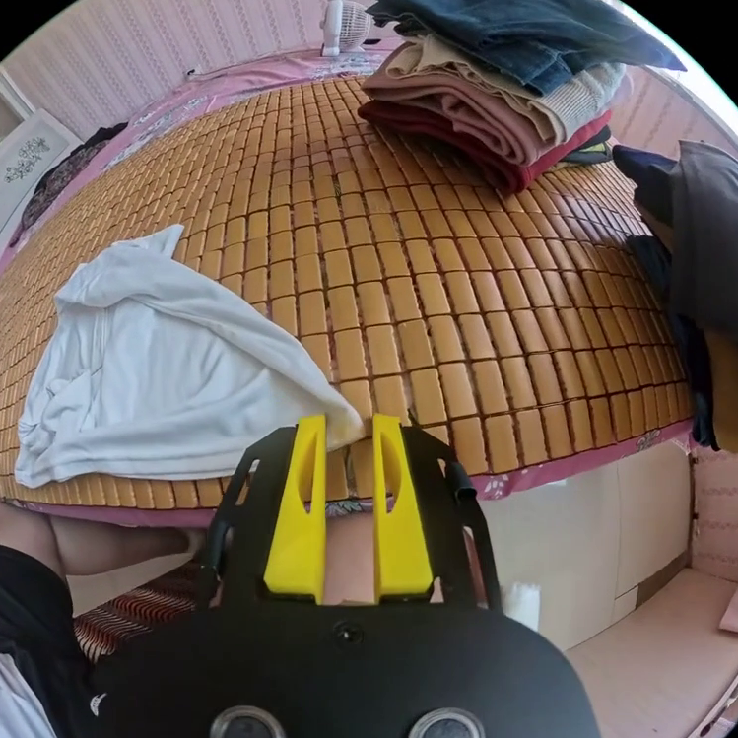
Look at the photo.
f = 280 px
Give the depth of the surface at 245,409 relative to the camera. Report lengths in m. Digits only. 0.170
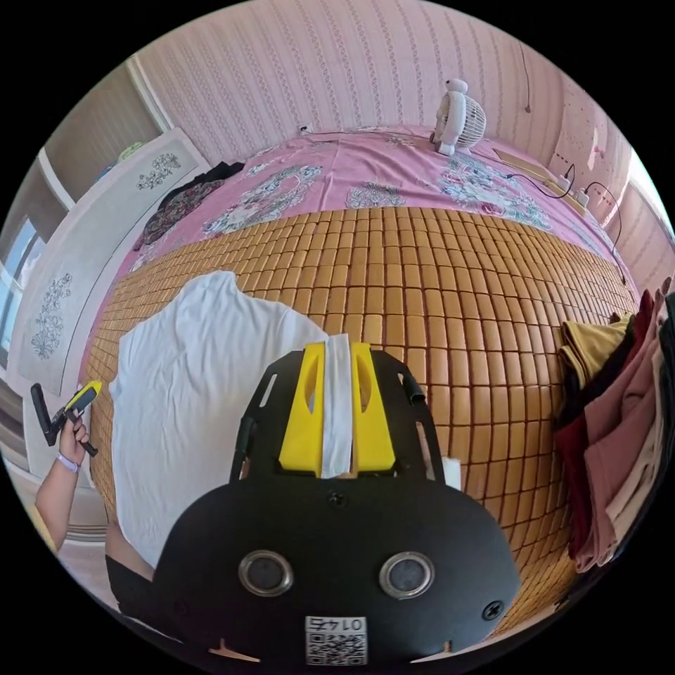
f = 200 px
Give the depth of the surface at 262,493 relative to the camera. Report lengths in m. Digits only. 0.044
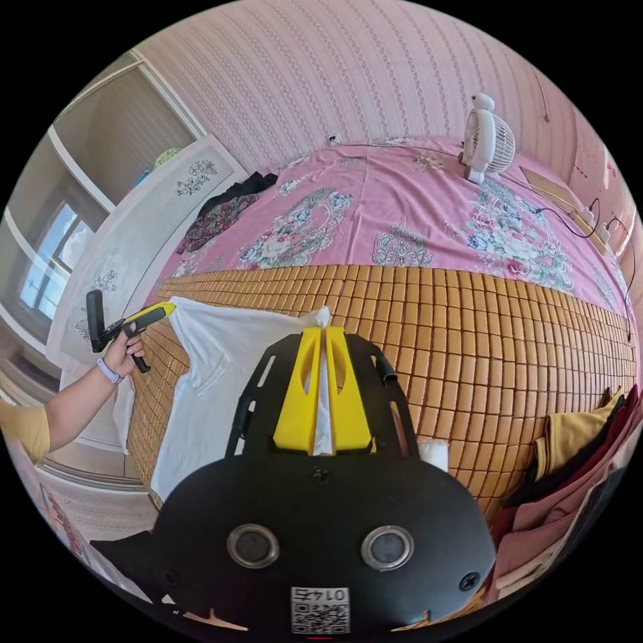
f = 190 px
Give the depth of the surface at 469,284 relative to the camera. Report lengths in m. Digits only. 0.244
